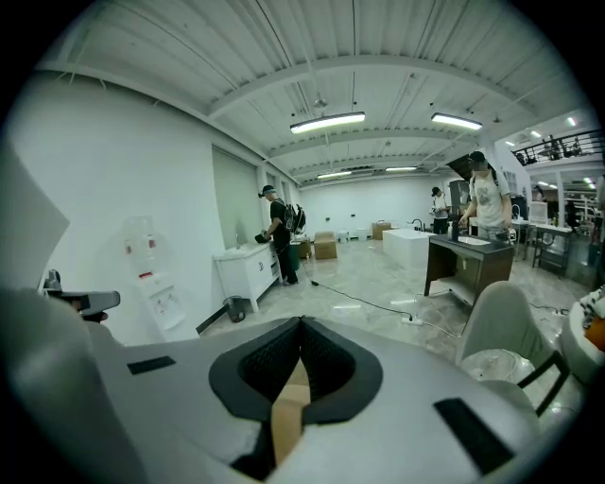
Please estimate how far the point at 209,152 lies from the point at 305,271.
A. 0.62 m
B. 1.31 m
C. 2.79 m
C
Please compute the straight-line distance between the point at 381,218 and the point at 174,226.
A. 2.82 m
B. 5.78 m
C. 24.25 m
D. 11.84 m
B
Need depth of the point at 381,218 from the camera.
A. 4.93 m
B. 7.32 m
A
